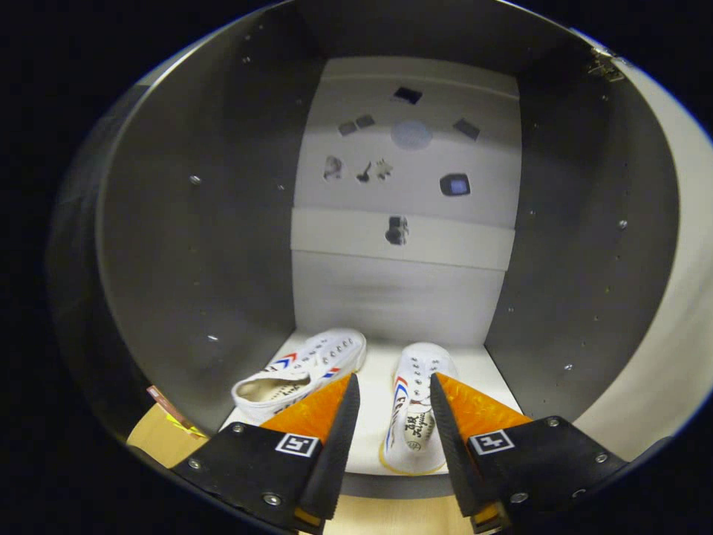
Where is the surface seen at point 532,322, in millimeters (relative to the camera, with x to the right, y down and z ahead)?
(217, 78, 238)

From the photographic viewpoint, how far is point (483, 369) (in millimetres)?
309

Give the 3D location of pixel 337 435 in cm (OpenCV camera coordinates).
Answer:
(-1.2, 8.0, 7.8)

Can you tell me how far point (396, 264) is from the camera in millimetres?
363

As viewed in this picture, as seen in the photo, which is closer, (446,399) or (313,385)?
(446,399)

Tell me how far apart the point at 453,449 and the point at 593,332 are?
0.18 m

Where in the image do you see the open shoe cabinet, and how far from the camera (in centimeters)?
[197,246], 17.5 centimeters

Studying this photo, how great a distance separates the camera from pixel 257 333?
11.36 inches

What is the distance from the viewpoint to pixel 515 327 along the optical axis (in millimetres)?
278

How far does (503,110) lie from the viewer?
0.27 meters

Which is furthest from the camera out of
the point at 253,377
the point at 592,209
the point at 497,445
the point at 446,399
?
the point at 253,377

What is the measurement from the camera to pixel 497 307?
1.140 ft

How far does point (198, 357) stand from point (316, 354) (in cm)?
14.0

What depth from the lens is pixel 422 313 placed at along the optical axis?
0.38 meters

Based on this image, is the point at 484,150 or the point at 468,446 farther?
the point at 484,150

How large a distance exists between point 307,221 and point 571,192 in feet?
1.18

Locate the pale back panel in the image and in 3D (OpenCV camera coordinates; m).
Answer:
(401, 186), at (0.062, -0.137, 0.334)

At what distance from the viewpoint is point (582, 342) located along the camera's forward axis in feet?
0.46

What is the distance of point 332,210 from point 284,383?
0.28m

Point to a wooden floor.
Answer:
(156, 438)

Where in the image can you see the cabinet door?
(694,297)
